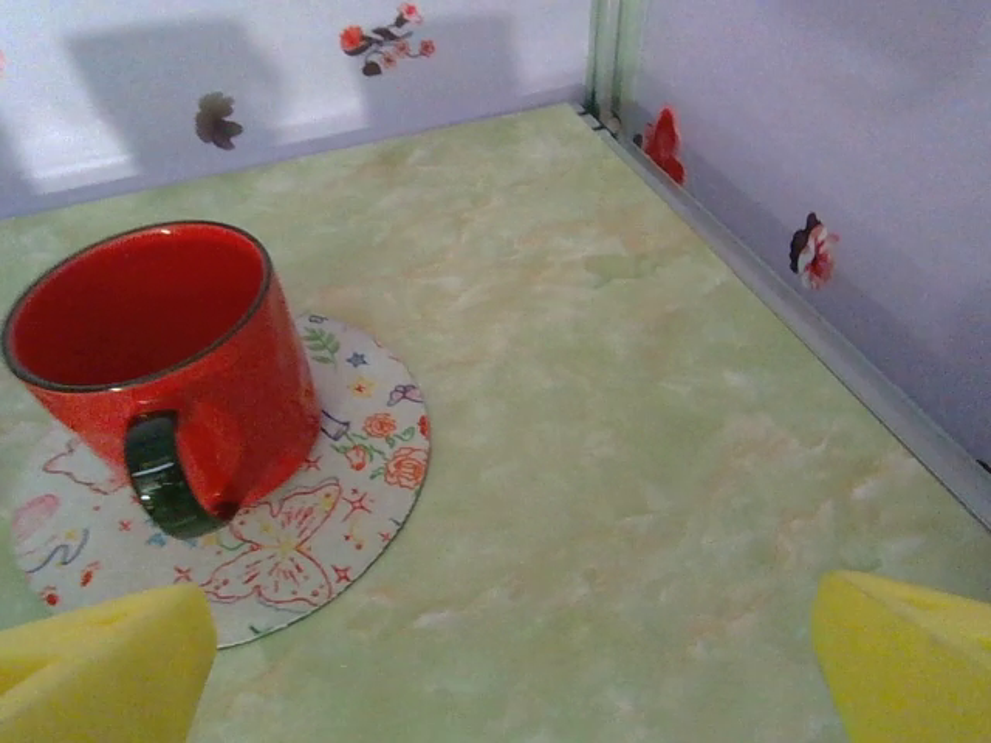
estimated depth of the red glazed mug near (155, 356): 10.1 inches
claw tip to the floral round coaster near (333, 527) distance: 6.4 inches
the red glazed mug near (155, 356) left or right of hand: left
